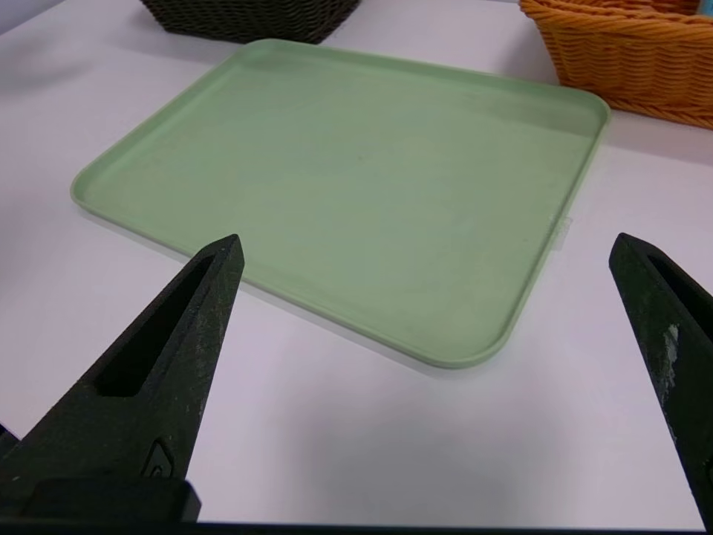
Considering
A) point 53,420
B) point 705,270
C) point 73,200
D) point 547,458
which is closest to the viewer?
point 53,420

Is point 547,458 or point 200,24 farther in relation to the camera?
point 200,24

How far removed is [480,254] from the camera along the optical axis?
0.308 m

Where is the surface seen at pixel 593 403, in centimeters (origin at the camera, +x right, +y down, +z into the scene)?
(12.1, 6.9, 23.7)

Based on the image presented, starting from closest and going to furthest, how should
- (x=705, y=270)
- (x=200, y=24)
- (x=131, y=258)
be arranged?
1. (x=705, y=270)
2. (x=131, y=258)
3. (x=200, y=24)

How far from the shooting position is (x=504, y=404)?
9.70 inches

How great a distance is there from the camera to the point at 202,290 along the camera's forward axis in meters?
0.098

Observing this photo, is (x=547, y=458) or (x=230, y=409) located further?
(x=230, y=409)

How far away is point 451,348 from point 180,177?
276 mm

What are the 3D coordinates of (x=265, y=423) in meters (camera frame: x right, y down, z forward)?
(-0.049, 0.086, 0.265)

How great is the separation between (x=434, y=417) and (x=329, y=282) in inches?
4.41

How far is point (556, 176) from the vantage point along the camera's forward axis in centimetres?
33.9

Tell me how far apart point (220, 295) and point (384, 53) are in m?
0.450

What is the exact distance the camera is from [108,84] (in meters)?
0.554

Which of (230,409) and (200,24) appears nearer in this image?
(230,409)

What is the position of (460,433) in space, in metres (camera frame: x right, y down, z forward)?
(0.053, 0.084, 0.241)

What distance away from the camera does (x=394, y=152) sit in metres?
0.386

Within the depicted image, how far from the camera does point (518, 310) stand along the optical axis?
270mm

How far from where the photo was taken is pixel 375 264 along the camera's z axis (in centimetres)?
31.8

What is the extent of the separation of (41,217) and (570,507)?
445mm

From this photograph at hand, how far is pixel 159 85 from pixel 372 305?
15.37 inches

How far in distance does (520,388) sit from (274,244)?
192 millimetres

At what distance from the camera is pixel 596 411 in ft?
0.771
